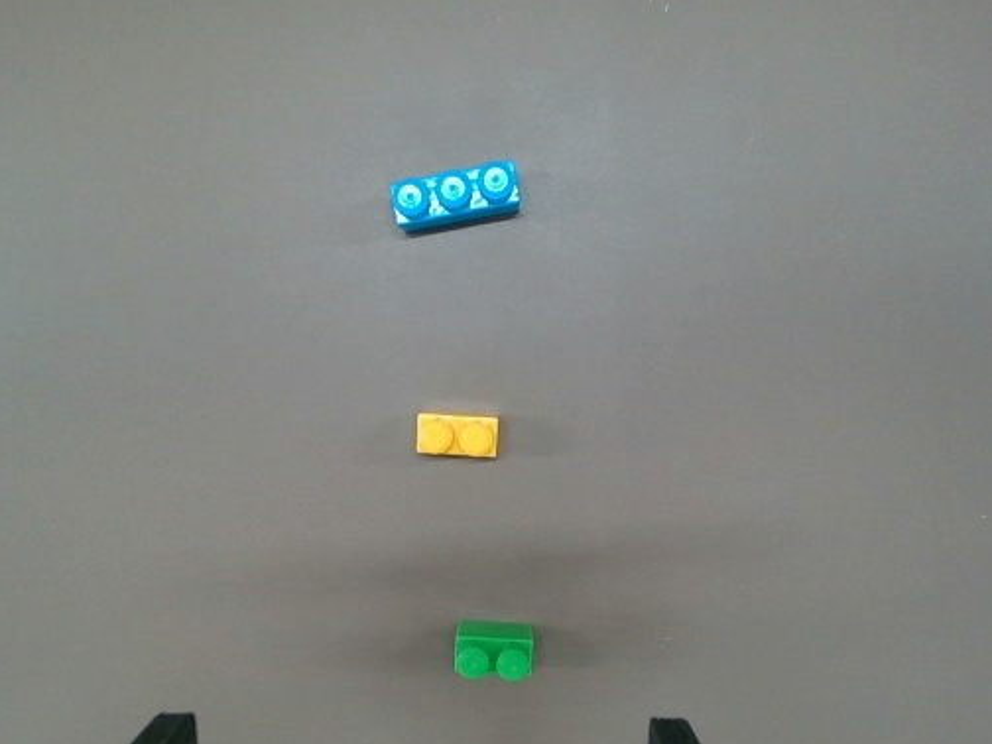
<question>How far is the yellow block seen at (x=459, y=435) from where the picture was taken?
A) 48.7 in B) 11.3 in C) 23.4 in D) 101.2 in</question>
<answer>C)</answer>
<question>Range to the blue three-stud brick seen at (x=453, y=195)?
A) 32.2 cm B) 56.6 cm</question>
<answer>B)</answer>
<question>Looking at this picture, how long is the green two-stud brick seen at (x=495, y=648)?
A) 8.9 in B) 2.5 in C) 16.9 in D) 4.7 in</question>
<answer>B)</answer>
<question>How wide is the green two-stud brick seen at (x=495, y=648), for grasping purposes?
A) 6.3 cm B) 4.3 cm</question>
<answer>B)</answer>
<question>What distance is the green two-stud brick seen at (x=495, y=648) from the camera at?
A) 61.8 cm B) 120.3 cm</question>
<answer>A)</answer>
